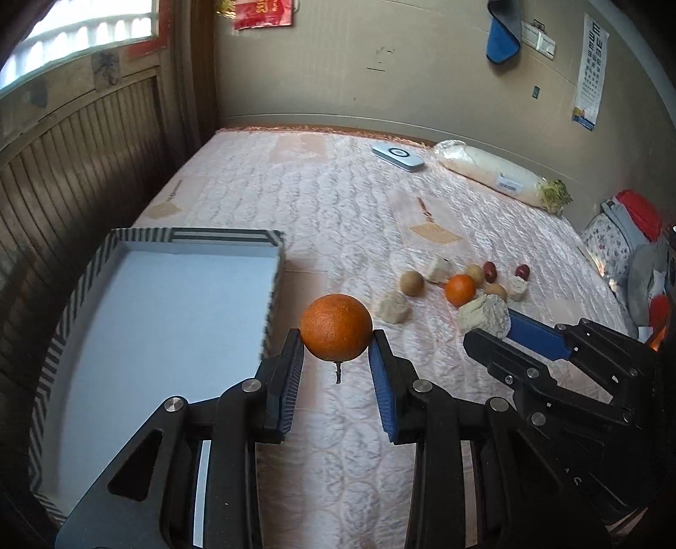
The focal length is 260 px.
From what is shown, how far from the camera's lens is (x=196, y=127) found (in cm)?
55.8

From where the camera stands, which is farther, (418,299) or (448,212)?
(448,212)

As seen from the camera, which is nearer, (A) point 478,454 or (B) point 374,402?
(A) point 478,454

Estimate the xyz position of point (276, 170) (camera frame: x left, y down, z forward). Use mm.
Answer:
(94, -172, 392)

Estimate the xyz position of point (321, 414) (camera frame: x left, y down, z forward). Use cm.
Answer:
(0.9, 10.2, 17.4)

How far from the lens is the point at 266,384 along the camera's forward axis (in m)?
0.080

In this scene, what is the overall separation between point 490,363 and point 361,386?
10.6cm

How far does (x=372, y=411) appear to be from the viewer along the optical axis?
0.583 feet

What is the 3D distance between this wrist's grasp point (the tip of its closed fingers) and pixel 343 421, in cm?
8.4

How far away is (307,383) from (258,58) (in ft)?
2.583

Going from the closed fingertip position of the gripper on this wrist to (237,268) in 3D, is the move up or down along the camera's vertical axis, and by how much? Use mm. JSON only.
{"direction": "up", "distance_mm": 43}

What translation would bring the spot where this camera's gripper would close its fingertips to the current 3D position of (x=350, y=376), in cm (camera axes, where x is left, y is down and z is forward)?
(-1.3, 4.5, 6.5)

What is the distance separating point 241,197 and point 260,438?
33.5 cm

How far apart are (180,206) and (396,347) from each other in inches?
13.23

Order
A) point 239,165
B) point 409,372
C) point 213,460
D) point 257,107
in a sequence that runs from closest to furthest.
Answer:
point 213,460, point 409,372, point 239,165, point 257,107

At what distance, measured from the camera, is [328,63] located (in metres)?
0.543

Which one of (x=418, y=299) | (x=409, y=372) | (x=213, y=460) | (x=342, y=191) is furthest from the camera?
(x=342, y=191)

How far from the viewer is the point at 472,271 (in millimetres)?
262

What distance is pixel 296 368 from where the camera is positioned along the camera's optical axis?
0.099 meters

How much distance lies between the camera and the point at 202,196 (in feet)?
1.101

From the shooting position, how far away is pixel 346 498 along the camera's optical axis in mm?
133

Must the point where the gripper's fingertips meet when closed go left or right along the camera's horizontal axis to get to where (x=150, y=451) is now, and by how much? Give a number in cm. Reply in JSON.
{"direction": "left", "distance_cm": 5.1}

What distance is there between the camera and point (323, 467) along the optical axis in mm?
147

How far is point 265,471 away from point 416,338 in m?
0.169

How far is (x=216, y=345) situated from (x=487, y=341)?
198 mm

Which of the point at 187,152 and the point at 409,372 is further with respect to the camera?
the point at 187,152

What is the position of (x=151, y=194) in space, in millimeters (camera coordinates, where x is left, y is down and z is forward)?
(417, -186, 465)
